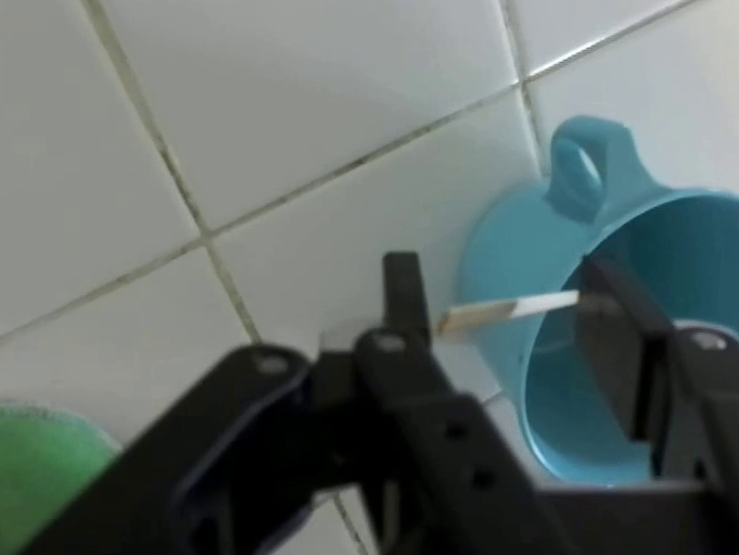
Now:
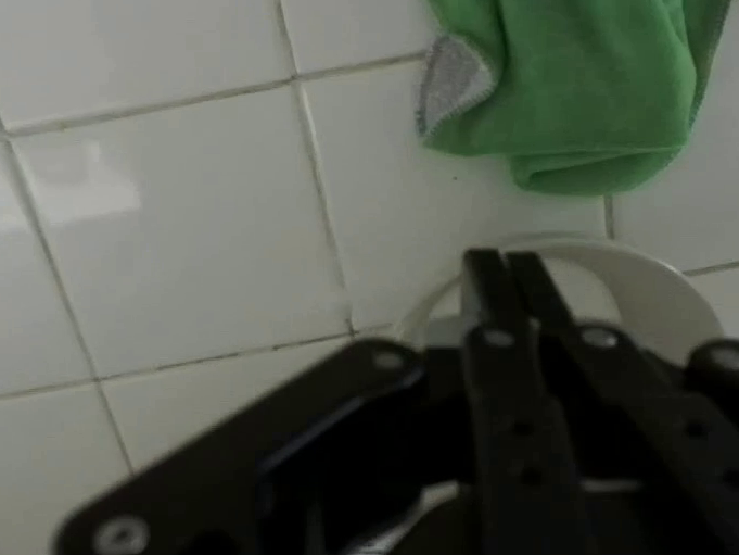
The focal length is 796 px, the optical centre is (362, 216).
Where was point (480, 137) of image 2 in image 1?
out of view
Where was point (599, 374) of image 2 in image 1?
on the gripper
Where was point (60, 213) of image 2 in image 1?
out of view
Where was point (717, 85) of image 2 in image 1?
out of view
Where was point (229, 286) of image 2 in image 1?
out of view
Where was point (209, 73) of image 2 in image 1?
out of view
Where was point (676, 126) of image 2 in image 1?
out of view
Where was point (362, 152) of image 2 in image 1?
out of view
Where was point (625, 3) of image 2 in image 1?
out of view
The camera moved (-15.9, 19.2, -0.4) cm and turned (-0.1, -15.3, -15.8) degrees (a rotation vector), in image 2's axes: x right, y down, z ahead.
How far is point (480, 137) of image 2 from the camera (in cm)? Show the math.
Same point in image 1: out of view, so can't triangulate
Depth by eye ≈ 28.5 cm
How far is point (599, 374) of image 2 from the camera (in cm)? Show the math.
Same point in image 1: it moves with the camera, so can't triangulate
Depth by eye ≈ 11.7 cm
